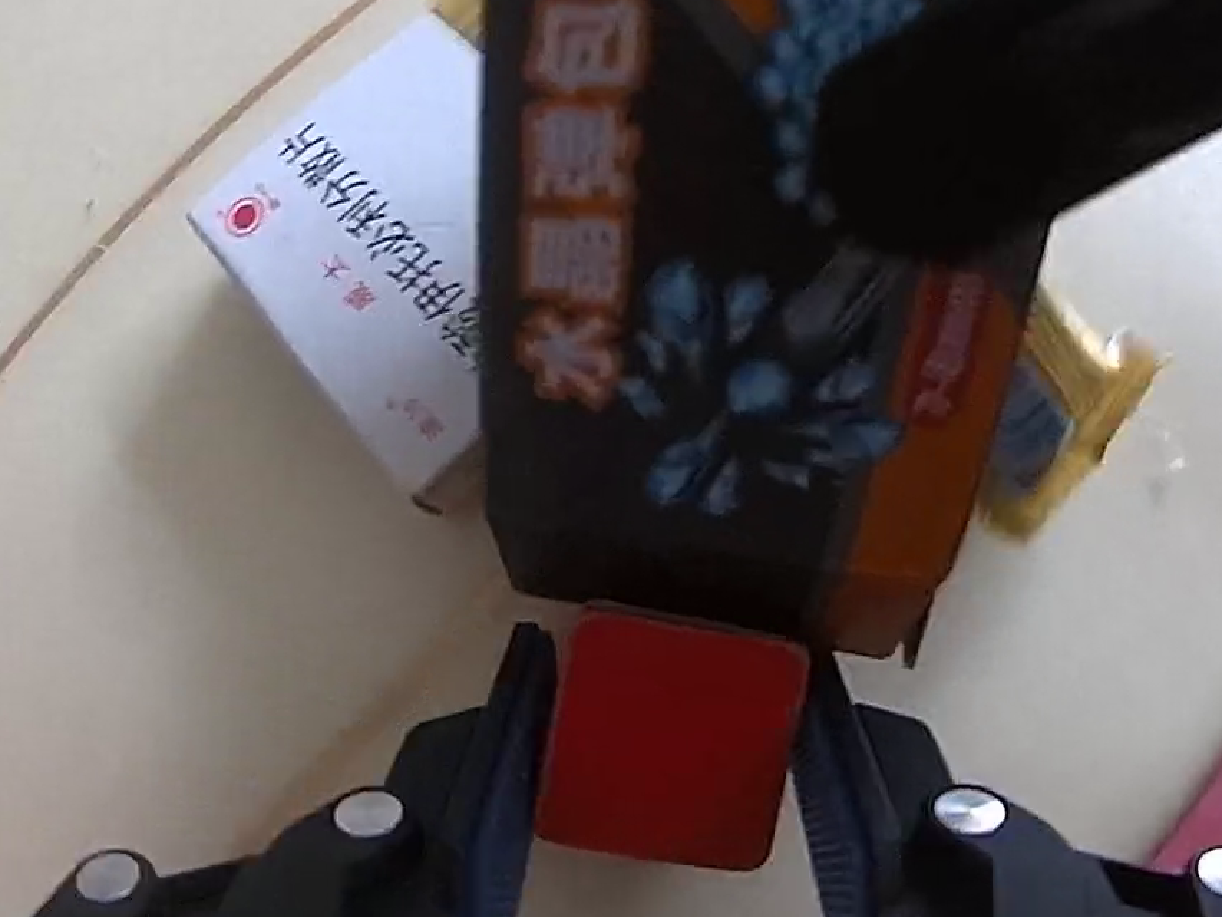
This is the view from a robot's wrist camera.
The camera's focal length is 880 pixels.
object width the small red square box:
1.1 inches
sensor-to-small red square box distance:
3.8 inches
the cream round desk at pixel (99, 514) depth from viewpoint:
5.1 inches
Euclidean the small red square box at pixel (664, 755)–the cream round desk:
4.2 inches
